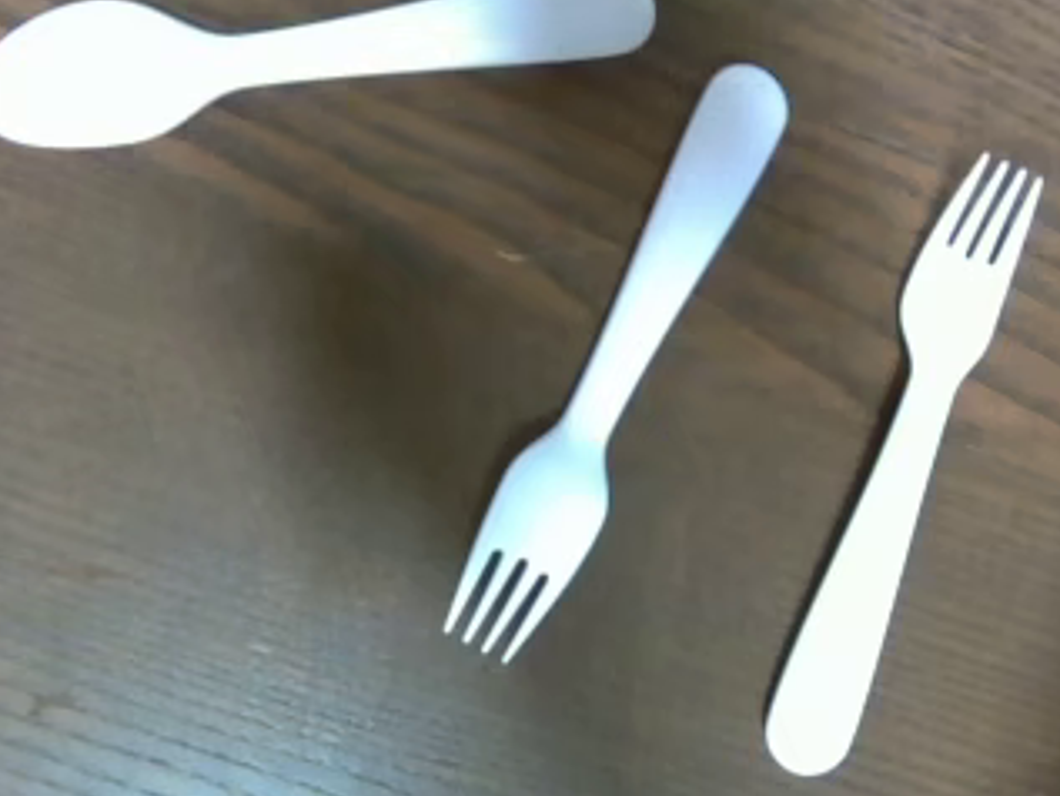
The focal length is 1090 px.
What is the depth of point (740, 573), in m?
0.27
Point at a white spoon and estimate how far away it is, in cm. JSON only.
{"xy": [105, 71], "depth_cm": 24.8}
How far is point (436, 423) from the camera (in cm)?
26.0
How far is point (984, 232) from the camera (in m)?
0.28
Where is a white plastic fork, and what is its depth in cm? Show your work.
Position in the image: (974, 245)
Opposite edges: (796, 770), (999, 161)
Apparent size = sqrt((999 - 796)^2 + (770 - 161)^2) = 642 px
True size ≈ 16.9 cm
Depth = focal length * true size / apparent size = 1090 * 16.9 / 642 = 28.7 cm
